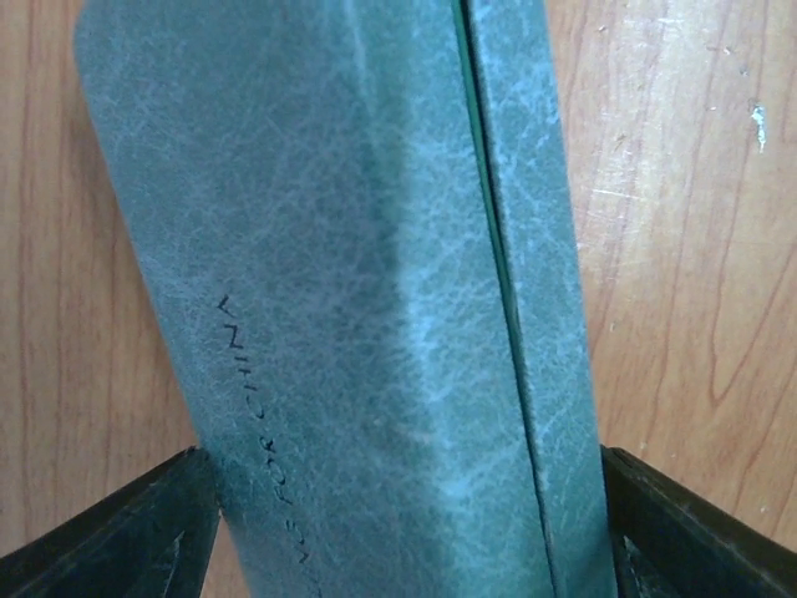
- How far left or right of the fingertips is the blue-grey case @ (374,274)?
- Left: 0.003 meters
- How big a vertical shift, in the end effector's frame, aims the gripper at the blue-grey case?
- Up: 0.051 meters
